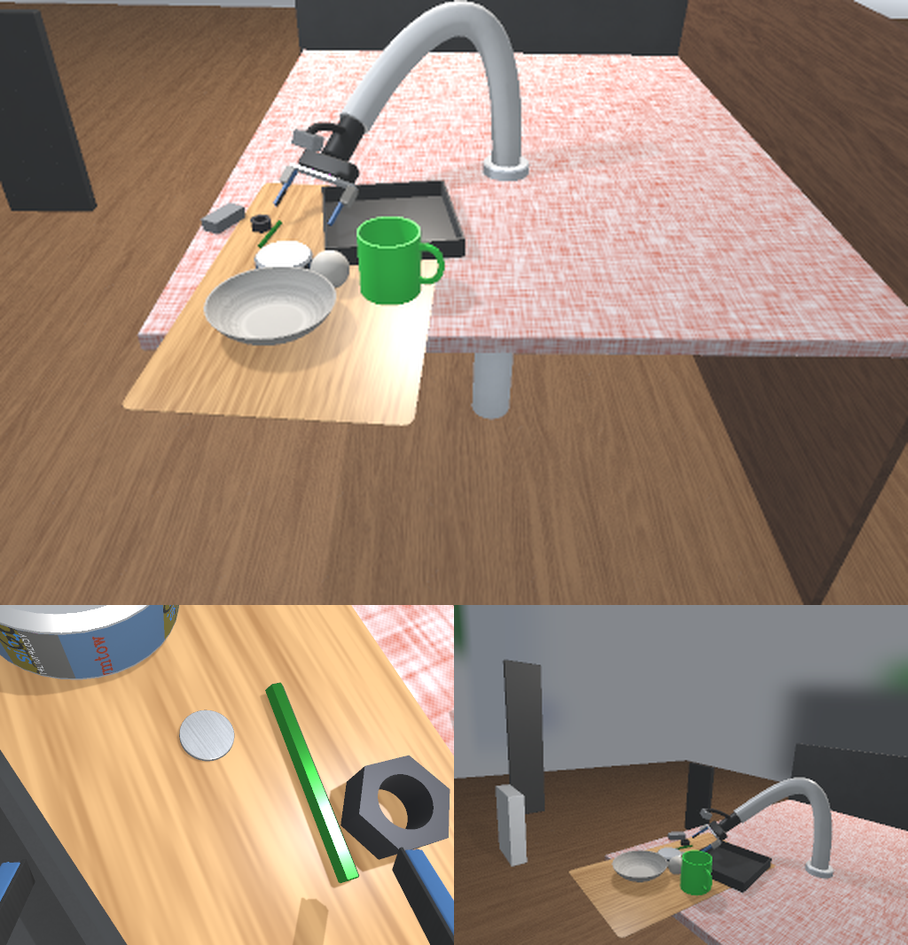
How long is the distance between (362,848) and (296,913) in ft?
0.12

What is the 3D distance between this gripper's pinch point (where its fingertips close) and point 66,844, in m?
0.06

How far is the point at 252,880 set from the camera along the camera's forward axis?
139 mm

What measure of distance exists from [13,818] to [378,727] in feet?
0.46

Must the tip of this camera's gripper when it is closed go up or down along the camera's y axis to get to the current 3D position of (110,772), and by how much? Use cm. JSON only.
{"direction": "up", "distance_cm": 2.6}

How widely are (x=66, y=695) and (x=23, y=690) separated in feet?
0.05

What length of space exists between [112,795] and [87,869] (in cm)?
2.8

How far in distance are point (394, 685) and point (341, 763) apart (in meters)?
0.05

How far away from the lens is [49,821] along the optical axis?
13.9 centimetres

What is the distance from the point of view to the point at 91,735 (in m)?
0.15

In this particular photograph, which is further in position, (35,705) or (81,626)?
(35,705)

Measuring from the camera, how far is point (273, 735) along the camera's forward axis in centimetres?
16.1

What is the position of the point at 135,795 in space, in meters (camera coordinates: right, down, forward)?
(-0.034, 0.008, 0.146)

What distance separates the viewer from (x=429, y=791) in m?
0.14

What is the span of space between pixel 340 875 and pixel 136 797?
3.08 inches

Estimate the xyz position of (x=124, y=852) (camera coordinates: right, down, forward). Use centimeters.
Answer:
(-3.6, 2.7, 13.8)

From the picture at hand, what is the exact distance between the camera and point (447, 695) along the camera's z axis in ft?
0.59

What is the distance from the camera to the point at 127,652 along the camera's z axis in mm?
151

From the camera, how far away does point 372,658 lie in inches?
7.14

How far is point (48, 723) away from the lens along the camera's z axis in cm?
15.2

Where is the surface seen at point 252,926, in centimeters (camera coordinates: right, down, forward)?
(0.9, 5.1, 13.4)

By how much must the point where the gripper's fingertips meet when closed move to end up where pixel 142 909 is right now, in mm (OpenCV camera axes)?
(-25, 21, 23)
